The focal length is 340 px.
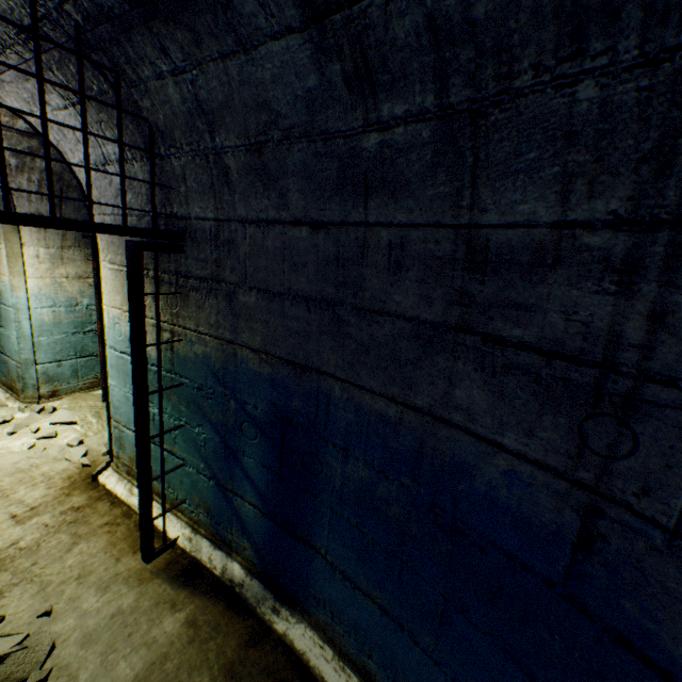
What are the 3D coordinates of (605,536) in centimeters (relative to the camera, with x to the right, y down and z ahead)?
(69, 51, 89)

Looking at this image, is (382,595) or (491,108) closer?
(491,108)

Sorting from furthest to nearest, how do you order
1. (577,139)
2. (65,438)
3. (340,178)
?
(65,438) > (340,178) > (577,139)

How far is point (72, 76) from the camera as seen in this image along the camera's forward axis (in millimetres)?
1764

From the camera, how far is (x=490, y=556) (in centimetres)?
114

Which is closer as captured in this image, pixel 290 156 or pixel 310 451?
pixel 290 156

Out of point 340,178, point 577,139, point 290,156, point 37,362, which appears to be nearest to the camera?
point 577,139

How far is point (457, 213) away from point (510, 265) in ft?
0.80

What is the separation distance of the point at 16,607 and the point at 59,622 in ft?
0.98

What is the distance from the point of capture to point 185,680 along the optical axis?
171 centimetres

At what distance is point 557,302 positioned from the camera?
92 centimetres

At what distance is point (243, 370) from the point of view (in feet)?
6.39

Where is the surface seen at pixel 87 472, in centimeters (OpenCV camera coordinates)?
(-233, 121, 313)

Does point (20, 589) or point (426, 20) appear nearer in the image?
point (426, 20)

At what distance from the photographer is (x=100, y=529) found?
8.36ft

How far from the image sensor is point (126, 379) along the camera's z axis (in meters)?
2.67

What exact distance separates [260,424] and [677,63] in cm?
196

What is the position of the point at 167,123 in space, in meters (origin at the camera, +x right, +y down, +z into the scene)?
(-0.87, -1.10, 1.72)

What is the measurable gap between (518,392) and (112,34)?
82.9 inches

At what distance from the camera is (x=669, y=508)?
0.78 m

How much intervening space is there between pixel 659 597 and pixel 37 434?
15.6 ft

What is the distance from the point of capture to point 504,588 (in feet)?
3.64

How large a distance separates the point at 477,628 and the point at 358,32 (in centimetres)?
199
